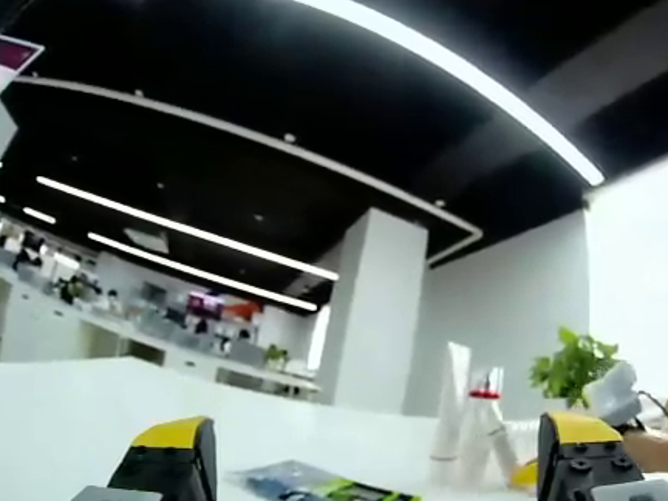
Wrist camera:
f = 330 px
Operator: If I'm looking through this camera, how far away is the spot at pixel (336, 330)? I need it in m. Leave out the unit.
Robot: 3.5
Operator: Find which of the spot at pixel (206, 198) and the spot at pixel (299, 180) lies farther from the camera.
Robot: spot at pixel (206, 198)
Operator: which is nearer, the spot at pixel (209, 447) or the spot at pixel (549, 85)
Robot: spot at pixel (209, 447)
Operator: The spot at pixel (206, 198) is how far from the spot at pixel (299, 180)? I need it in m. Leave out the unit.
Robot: 1.7
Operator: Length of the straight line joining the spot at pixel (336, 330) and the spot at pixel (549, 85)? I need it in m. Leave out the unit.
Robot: 3.1
